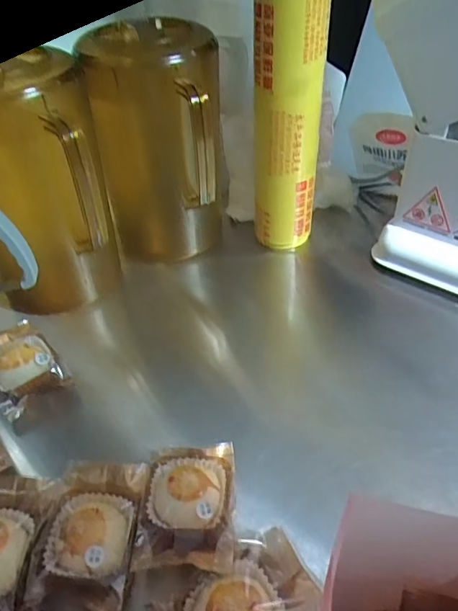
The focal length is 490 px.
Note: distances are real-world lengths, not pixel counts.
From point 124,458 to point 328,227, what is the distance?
0.540 metres

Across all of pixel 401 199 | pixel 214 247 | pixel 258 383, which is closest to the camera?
pixel 401 199

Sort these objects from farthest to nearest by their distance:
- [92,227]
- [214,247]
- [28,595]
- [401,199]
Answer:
[214,247] > [401,199] > [92,227] > [28,595]

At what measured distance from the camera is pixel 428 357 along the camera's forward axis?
0.789 meters

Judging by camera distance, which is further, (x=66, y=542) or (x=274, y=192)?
(x=274, y=192)

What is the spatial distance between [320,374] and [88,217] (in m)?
0.514

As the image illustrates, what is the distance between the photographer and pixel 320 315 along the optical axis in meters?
0.841

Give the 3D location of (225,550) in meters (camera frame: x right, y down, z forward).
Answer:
(-0.003, 0.191, 0.382)

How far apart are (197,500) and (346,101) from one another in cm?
67.4

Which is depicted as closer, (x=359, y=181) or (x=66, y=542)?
(x=66, y=542)

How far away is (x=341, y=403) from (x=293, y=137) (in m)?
0.499

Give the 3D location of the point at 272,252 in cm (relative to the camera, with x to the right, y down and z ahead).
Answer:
(7.0, -8.5, 78.5)

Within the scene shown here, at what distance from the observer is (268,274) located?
2.647 feet

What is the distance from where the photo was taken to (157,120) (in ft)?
2.093

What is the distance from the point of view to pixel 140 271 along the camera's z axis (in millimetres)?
763

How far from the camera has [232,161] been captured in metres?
0.803

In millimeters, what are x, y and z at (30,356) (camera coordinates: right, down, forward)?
(-222, 57, 547)

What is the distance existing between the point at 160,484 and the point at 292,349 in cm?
48.7

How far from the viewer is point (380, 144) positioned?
786 mm

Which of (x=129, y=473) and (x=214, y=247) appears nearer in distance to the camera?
(x=129, y=473)

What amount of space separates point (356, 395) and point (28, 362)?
0.595 m

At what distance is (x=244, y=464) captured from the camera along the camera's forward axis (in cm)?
92.4

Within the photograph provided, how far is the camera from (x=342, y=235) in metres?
0.852
